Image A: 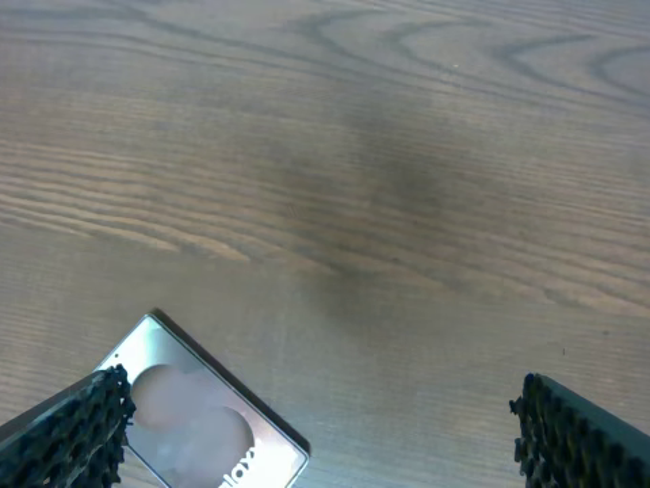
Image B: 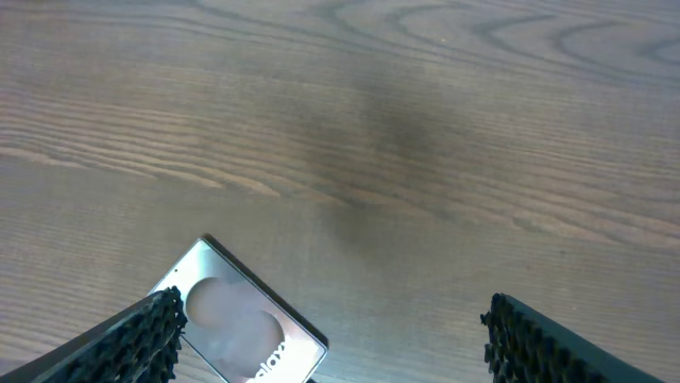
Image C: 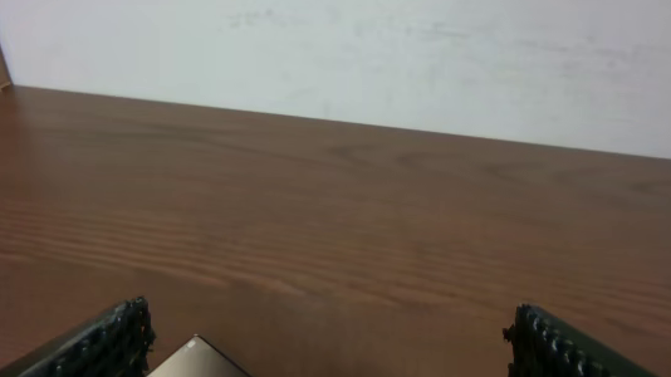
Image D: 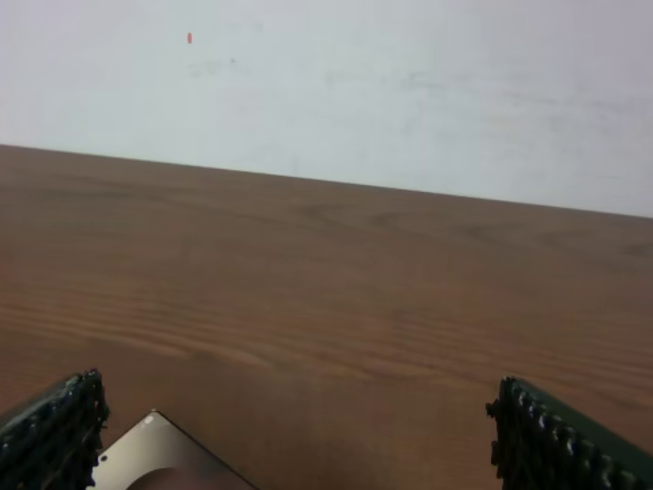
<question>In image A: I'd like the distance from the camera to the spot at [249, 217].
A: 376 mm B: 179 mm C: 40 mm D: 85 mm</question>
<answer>A</answer>
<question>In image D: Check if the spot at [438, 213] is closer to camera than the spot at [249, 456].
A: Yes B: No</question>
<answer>B</answer>
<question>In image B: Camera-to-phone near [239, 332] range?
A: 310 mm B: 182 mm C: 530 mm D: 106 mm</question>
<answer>A</answer>
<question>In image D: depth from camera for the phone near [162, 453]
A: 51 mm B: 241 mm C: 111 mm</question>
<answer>B</answer>
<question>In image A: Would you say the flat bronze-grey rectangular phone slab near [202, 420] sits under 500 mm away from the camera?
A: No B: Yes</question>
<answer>B</answer>
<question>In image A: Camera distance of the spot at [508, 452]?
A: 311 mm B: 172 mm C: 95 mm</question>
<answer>A</answer>
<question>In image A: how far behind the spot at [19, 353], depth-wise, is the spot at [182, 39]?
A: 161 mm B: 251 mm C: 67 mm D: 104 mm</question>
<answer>D</answer>
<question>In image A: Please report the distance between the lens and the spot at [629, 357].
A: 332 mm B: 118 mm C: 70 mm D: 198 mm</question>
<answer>A</answer>
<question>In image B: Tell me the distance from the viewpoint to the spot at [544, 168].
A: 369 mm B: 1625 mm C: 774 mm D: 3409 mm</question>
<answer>A</answer>
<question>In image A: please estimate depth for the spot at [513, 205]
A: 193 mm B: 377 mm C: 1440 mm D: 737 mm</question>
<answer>B</answer>
